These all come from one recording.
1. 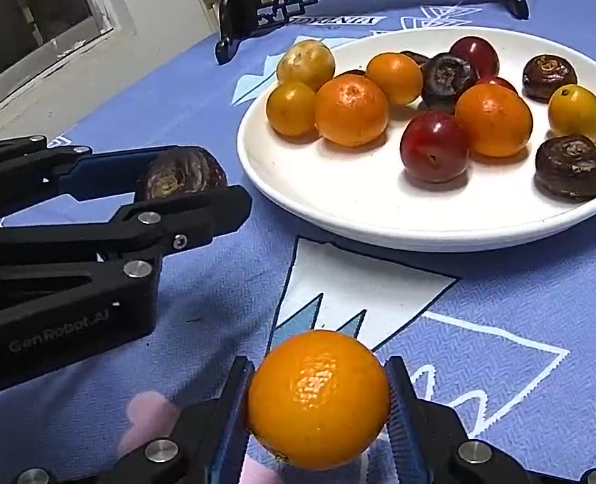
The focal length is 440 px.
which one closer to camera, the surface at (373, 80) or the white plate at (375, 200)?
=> The white plate at (375, 200)
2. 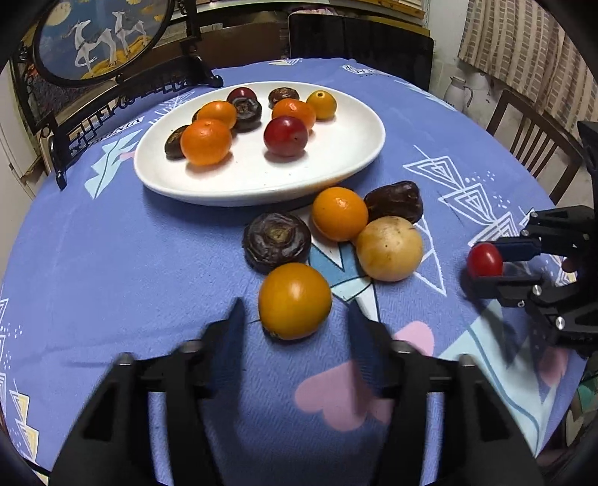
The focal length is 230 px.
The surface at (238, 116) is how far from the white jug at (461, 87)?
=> 1430 mm
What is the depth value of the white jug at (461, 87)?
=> 828 mm
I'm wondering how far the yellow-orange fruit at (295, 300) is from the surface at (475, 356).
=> 126 mm
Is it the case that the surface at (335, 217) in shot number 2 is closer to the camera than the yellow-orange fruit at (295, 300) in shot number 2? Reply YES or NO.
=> NO
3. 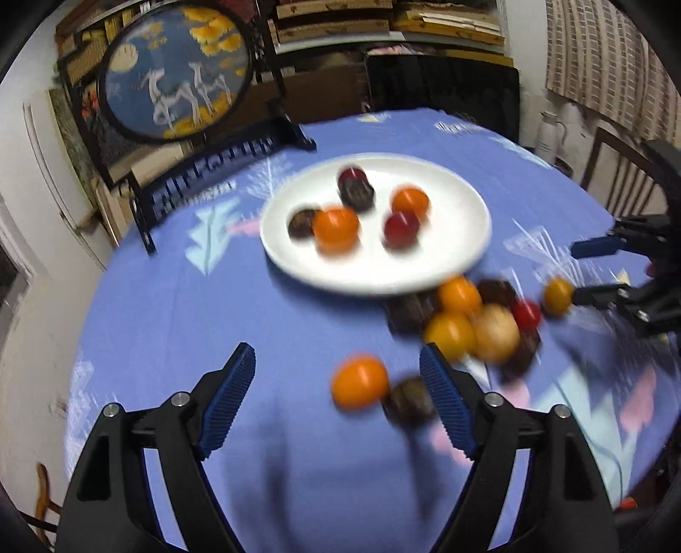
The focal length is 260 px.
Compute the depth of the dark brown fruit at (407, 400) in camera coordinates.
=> 151 mm
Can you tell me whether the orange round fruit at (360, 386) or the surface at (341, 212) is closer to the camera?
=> The orange round fruit at (360, 386)
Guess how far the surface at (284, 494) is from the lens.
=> 132 mm
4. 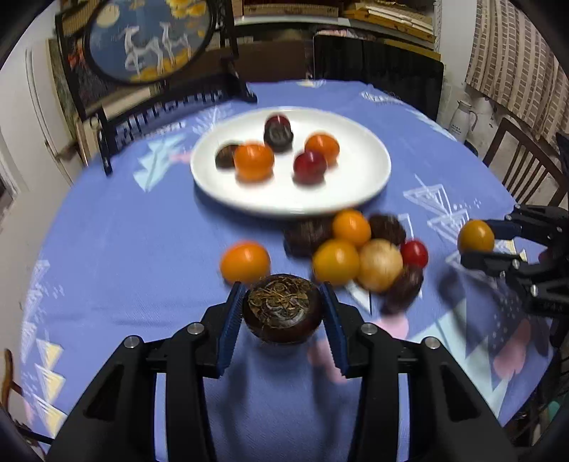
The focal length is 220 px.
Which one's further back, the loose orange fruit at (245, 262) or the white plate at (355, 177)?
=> The white plate
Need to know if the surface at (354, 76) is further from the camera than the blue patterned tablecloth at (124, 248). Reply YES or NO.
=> YES
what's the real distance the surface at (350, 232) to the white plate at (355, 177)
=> 111 mm
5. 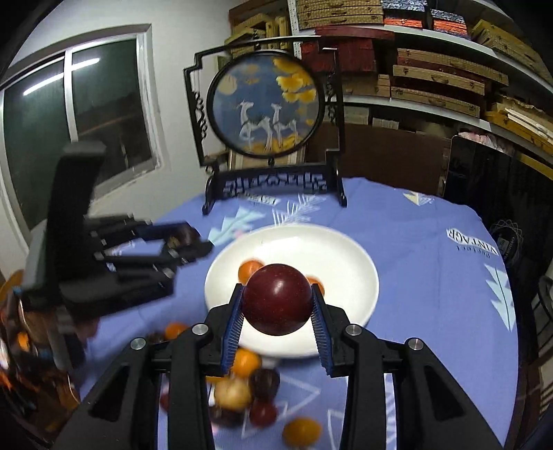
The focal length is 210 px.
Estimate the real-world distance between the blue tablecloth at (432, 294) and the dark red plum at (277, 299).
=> 309 mm
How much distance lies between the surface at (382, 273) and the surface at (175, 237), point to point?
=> 314 mm
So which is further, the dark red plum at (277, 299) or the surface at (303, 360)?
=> The surface at (303, 360)
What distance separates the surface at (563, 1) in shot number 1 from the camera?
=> 445 mm
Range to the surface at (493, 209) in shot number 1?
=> 207 mm
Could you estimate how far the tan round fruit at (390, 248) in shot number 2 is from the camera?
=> 118 mm
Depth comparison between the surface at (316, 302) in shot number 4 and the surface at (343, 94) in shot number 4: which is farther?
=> The surface at (343, 94) in shot number 4
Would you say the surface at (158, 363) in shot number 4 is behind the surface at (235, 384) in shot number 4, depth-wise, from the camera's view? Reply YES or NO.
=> NO
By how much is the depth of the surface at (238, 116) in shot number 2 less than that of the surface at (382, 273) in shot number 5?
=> 110 mm
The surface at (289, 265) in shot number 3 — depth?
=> 235 mm
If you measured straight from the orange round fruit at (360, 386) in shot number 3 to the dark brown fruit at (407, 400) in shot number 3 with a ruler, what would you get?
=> 33 mm
